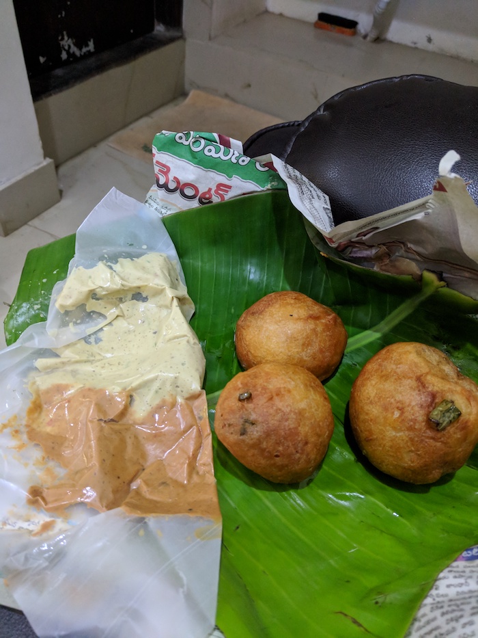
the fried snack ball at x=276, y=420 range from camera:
0.32 m
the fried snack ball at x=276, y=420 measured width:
0.06 m
